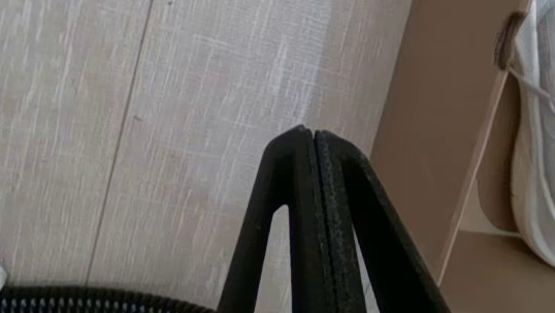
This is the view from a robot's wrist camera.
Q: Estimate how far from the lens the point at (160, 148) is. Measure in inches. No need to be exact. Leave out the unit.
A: 17
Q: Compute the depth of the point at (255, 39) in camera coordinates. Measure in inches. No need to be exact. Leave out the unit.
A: 16
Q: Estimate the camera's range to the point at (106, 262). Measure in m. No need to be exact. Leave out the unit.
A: 0.44
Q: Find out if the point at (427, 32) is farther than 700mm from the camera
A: no
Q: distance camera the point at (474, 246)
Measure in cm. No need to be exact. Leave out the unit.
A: 45
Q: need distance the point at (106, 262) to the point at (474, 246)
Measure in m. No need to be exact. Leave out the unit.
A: 0.25
